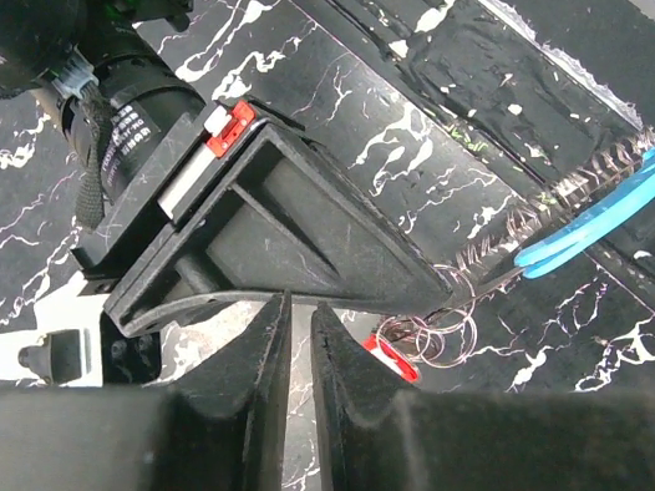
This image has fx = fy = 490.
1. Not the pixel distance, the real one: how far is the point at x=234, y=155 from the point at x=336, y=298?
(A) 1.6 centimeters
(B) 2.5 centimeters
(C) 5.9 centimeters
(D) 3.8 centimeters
C
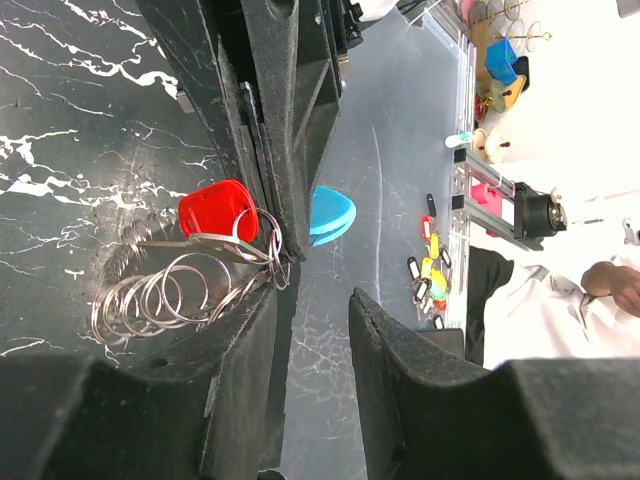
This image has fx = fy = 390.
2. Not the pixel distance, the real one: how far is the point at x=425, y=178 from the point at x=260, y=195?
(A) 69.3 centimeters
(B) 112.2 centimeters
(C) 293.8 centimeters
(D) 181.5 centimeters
A
